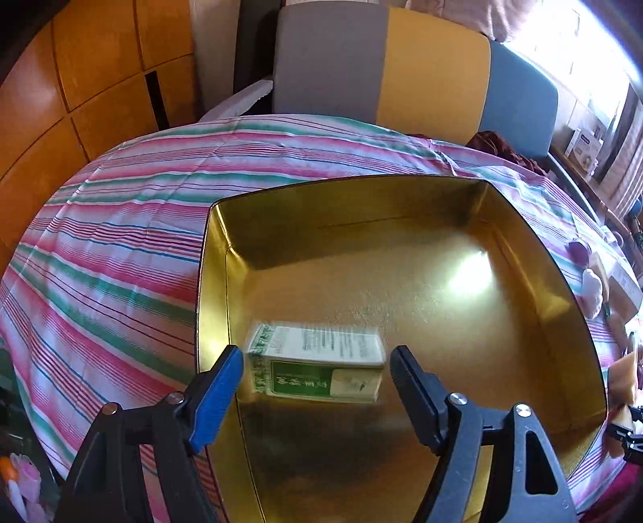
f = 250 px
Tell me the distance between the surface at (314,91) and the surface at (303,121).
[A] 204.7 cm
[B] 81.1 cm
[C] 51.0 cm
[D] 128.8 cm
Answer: [C]
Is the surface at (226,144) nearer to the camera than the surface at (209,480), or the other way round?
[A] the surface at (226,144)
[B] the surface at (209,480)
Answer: [B]
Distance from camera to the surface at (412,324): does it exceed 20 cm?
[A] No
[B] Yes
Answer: [A]
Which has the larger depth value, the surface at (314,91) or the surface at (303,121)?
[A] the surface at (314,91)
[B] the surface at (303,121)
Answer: [A]
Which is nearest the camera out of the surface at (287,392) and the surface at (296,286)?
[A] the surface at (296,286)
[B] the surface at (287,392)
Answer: [B]
